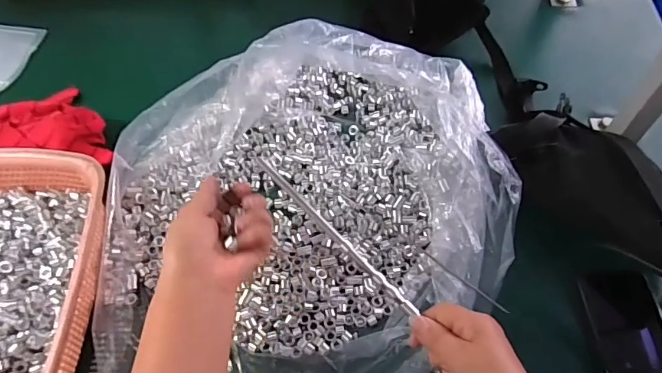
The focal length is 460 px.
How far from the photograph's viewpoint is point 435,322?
395 millimetres

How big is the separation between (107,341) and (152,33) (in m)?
0.673

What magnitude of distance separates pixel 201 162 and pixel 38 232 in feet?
0.610

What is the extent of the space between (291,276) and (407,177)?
0.176 meters

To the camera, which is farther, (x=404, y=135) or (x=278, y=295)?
(x=404, y=135)

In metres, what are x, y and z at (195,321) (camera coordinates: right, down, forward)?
(-0.106, 0.108, 0.366)

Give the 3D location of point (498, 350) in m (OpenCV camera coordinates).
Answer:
(0.139, 0.136, 0.359)

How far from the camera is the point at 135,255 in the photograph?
0.519 m

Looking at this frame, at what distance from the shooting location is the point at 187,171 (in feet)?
1.842

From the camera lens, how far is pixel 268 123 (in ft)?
1.982

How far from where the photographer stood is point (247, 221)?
1.391 ft

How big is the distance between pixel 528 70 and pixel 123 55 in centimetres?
75.3

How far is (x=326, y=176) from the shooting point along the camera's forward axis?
546 mm

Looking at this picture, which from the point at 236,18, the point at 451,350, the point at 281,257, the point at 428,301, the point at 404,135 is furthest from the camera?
the point at 236,18

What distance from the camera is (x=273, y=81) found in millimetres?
609

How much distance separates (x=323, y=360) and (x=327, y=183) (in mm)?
200

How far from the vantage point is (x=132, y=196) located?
1.781 ft

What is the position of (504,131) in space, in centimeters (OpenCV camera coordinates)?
(19.5, -6.1, 50.0)

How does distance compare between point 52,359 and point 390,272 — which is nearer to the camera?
point 52,359

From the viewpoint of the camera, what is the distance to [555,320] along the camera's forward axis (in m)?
0.452

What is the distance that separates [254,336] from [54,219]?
0.263m

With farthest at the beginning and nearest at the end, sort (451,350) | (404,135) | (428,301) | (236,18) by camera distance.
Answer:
(236,18), (404,135), (428,301), (451,350)
